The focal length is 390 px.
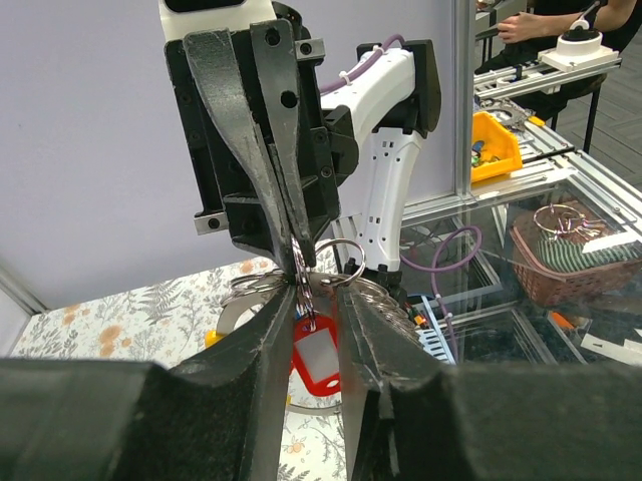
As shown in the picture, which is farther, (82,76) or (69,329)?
(69,329)

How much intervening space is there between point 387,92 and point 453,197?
0.475 m

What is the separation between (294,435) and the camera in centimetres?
54.6

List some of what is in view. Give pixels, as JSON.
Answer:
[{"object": "large silvery round metal keyring", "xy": [341, 263]}, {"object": "red rectangular plastic tag", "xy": [317, 359]}]

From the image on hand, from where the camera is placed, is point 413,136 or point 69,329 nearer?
point 413,136

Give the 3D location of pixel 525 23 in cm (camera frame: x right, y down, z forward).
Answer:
(61.7, -68.0, 117.8)

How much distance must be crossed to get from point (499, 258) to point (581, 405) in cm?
73.5

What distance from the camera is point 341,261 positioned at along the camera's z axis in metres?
0.790

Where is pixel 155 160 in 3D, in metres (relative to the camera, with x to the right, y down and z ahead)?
(-0.320, -0.163, 0.742)

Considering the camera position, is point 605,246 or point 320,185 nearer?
point 320,185

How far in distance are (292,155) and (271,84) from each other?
0.038 meters

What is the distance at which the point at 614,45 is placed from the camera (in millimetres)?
1169

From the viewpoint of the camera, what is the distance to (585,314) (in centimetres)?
58.2

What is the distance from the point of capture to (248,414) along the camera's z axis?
61 millimetres

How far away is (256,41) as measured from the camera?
0.564ft

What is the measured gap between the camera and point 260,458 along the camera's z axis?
0.073 meters

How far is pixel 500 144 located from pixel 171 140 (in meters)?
0.718

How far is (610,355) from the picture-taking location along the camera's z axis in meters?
0.529
